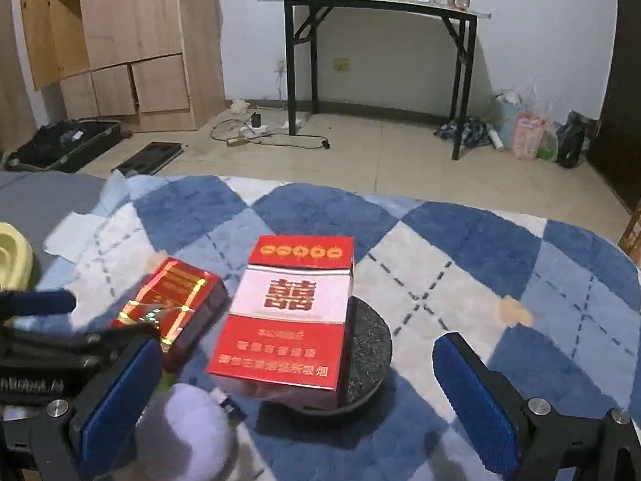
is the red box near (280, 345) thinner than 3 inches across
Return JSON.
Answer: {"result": true}
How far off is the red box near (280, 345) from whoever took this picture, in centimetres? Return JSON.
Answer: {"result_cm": 15.0}
